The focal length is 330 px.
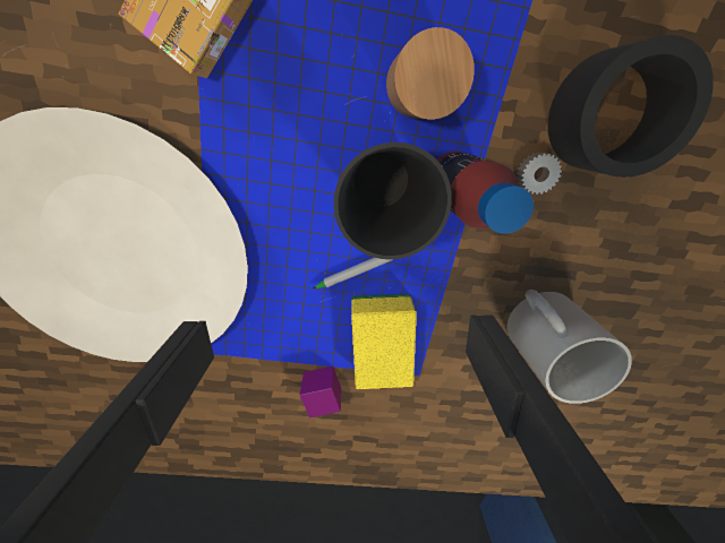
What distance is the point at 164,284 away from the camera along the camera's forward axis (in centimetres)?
35.5

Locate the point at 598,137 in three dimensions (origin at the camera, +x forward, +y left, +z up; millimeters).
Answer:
(310, -219, 124)

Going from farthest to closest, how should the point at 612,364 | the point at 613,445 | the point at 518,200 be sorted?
1. the point at 613,445
2. the point at 612,364
3. the point at 518,200

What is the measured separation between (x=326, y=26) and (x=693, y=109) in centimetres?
29.3

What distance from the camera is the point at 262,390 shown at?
0.427 meters

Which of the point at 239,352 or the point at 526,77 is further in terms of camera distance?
the point at 239,352

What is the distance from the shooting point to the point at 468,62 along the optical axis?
22.9cm

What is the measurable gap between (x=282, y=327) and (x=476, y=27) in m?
0.341

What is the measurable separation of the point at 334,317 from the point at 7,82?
1.156 feet

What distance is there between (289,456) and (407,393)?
201 millimetres

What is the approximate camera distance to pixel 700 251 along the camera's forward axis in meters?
0.363

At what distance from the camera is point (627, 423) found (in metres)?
0.475

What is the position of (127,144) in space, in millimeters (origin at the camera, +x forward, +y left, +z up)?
(285, 201, 109)

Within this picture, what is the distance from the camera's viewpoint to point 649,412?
0.466 meters

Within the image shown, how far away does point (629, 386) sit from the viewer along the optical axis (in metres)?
0.444

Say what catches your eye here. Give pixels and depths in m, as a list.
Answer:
- sponge (383, 341): 0.352 m
- cylinder (431, 75): 0.231 m
- pen (351, 272): 0.349 m
- gear (546, 175): 0.315 m
- block (321, 391): 0.380 m
- bottle (486, 192): 0.213 m

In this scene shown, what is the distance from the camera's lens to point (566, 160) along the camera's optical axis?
30.7cm

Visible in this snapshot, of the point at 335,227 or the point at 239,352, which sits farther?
the point at 239,352
